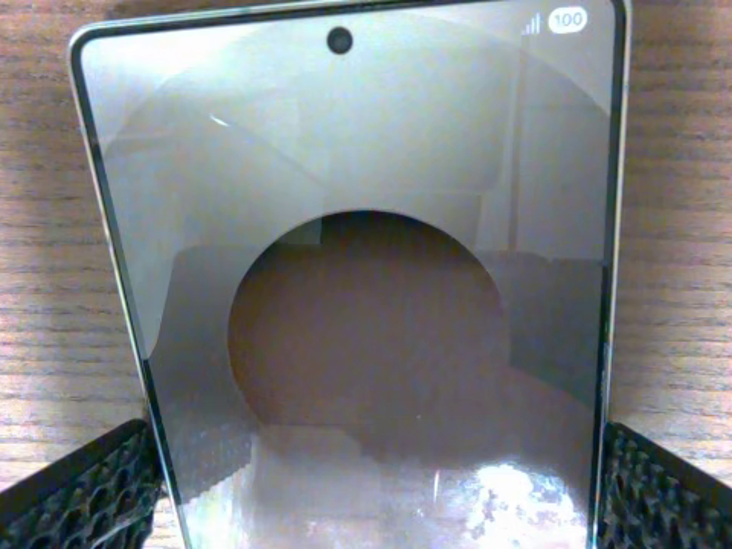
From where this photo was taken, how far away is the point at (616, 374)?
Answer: Somewhere near 0.09 meters.
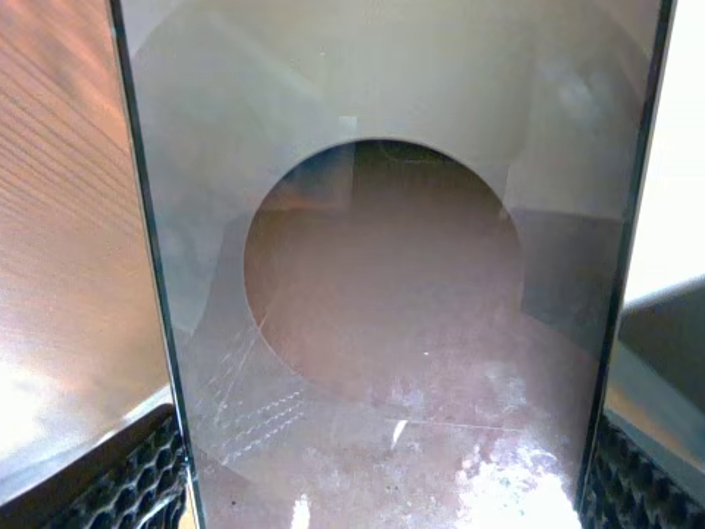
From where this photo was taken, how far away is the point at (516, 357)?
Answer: Somewhere near 0.08 meters.
